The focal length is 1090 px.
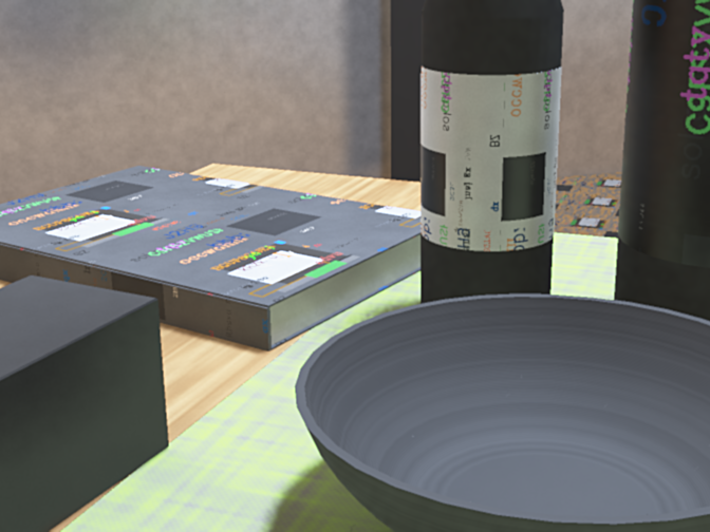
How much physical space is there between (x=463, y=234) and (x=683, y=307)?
0.096 m

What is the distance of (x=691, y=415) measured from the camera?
364mm

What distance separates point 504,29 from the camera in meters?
0.439

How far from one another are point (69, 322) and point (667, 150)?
0.244 m

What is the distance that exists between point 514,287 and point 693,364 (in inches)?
4.57

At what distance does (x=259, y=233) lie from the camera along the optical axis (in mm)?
563

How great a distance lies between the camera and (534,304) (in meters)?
0.398

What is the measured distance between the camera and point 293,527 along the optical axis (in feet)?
1.109

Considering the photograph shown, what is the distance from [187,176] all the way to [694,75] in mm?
349

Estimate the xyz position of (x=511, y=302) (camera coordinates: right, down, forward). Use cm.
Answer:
(5.7, 1.3, 39.9)

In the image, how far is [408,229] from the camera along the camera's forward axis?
56.6cm

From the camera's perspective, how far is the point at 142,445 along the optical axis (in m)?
0.373

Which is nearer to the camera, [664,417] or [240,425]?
[664,417]

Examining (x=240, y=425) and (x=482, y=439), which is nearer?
(x=482, y=439)

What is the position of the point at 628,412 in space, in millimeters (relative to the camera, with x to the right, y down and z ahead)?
(94, 50, 378)

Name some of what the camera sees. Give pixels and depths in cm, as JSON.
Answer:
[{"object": "book", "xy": [194, 249], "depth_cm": 53.9}, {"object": "bowl", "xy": [560, 418], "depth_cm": 38.4}]

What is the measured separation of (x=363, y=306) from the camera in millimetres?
520
